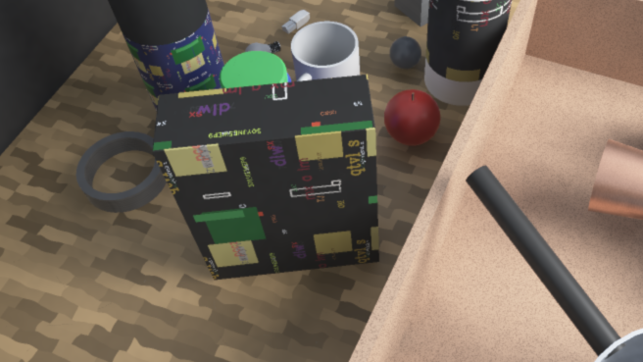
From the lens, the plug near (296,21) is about 84.8cm away.
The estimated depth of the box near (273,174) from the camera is 51.5cm.
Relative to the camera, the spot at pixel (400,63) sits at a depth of 77.7cm.
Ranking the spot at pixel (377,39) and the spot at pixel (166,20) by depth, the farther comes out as the spot at pixel (377,39).
